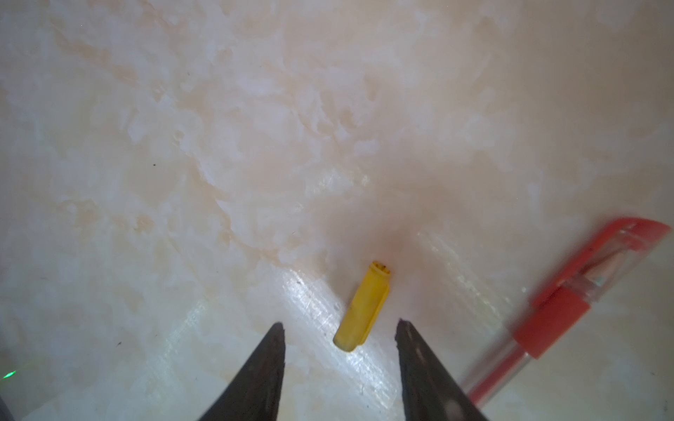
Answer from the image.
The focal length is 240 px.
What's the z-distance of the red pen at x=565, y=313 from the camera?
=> 0.10 meters.
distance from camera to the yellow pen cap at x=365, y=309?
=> 0.12 meters.
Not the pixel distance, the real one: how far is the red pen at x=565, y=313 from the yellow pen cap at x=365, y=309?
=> 0.08 meters.
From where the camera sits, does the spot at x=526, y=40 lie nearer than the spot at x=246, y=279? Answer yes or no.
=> Yes.
